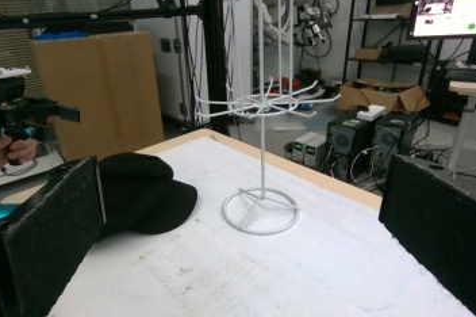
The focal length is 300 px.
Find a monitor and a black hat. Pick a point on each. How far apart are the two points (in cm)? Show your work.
Monitor: pixel (453, 15), depth ≈ 135.0 cm
Black hat: pixel (150, 201), depth ≈ 47.8 cm
Difference in the image plane ≈ 141.8 cm
Depth difference = 135.0 - 47.8 = 87.2 cm
Distance = √(difference in the image plane² + depth difference²) = √(141.8² + 87.2²) = 166.5 cm
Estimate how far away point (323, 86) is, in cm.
348.7
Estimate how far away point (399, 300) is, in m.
0.356
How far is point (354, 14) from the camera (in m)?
3.202
